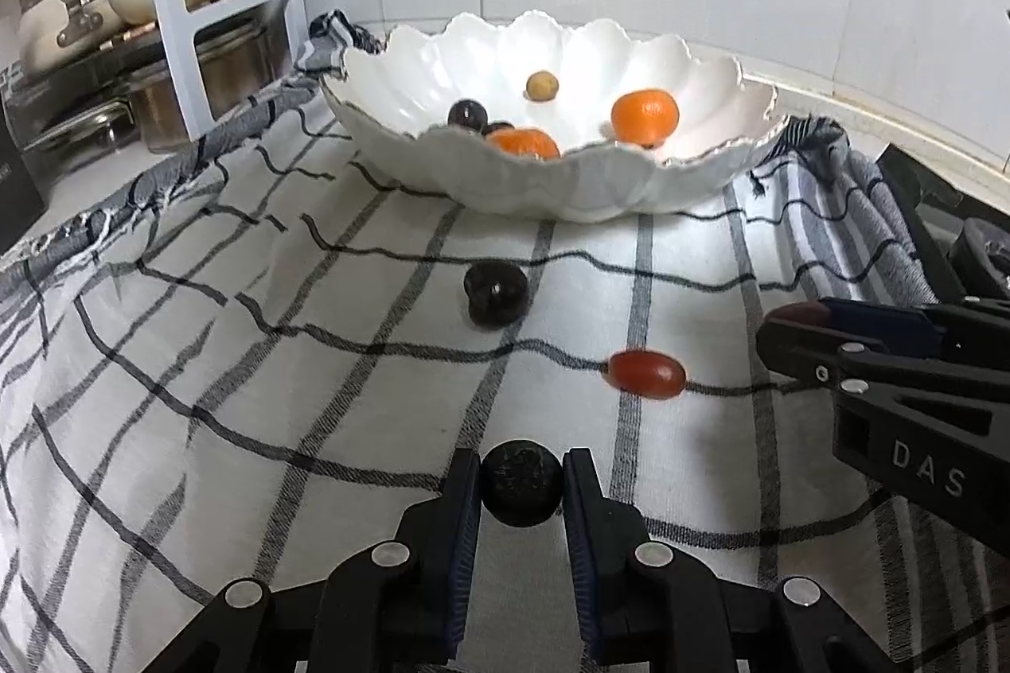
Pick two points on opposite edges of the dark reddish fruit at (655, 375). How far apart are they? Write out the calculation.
Real size ≈ 3.1 cm
Edges: (608, 364), (686, 383)
Size in pixels = √((686 - 608)² + (383 - 364)²) = 80 px
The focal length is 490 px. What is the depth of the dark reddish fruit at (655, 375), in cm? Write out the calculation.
Distance = focal length × real size / size in pixels = 490 × 3.1 / 80 = 19.0 cm
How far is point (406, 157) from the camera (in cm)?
21.0
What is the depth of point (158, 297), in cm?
21.7
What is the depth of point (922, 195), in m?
0.227
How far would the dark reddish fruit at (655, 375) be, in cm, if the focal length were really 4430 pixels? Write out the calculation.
Distance = focal length × real size / size in pixels = 4430 × 3.1 / 80 = 171.7 cm
